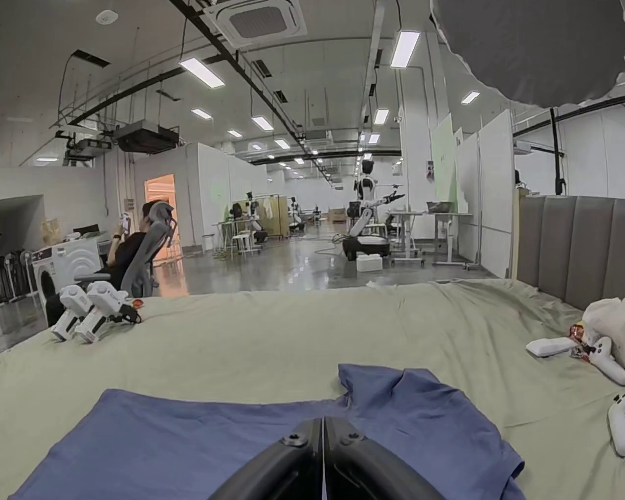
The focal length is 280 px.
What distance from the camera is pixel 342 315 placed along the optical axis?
0.76m

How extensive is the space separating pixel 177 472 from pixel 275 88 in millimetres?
8100

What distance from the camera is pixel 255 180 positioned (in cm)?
747.7

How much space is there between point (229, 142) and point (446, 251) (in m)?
6.36

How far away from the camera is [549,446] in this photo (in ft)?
0.67

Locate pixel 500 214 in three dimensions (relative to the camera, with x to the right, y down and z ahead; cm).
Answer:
(194.2, -44.8, 247.8)

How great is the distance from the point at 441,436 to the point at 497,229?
295.5 centimetres

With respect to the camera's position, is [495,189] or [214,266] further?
[214,266]

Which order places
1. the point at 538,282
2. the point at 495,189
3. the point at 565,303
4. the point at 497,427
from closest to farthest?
the point at 497,427, the point at 565,303, the point at 538,282, the point at 495,189

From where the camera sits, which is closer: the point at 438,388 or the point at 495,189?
the point at 438,388

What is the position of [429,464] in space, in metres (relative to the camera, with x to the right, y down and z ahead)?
(0.135, 0.243, 0.235)

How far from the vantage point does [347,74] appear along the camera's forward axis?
20.451ft

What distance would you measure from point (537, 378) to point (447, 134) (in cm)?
396.9

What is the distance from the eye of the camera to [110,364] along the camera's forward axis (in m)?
0.53

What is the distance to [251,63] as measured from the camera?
576.6 centimetres

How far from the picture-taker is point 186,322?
2.606 ft

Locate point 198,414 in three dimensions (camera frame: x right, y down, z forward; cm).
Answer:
(-18.6, 25.0, 36.2)

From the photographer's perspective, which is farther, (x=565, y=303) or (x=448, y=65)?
(x=448, y=65)

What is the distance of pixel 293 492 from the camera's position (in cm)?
5.9

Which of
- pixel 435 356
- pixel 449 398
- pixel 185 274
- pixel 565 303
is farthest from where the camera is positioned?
pixel 185 274

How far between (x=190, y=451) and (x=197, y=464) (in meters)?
0.03

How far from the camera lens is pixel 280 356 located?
54.4cm

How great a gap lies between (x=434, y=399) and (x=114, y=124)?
8.43 meters
